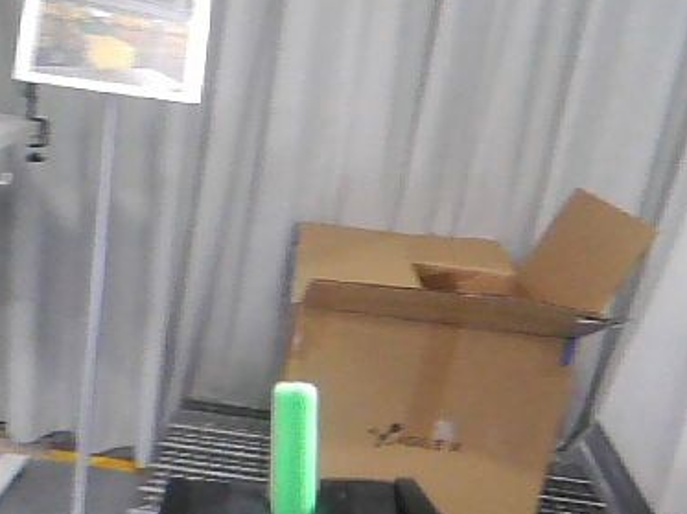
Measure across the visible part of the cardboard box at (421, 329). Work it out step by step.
True size: about 51.5 cm
Edge pixels: (295, 279), (568, 388)
Apparent size = sqrt((568 - 295)^2 + (388 - 279)^2) = 294 px
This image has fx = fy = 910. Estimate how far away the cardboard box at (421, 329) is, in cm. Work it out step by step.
Distance = focal length * true size / apparent size = 910 * 51.5 / 294 = 159.4 cm
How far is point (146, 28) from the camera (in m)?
1.509
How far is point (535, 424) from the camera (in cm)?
161.2
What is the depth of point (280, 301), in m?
2.204
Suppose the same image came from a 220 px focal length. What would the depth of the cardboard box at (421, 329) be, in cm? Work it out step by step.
Distance = focal length * true size / apparent size = 220 * 51.5 / 294 = 38.5 cm
